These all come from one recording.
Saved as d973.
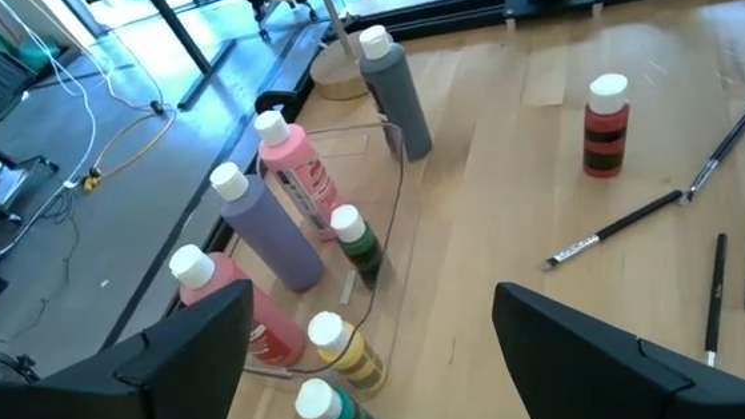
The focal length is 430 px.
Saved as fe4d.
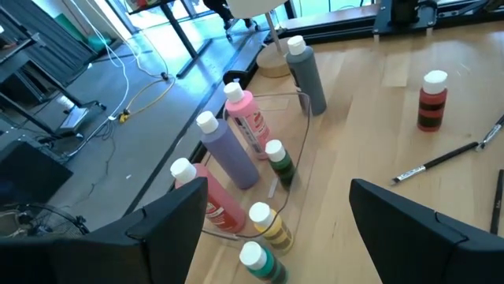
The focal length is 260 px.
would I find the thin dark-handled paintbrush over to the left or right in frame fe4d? Right.
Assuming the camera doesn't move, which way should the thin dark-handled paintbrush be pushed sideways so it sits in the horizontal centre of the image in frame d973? Left.
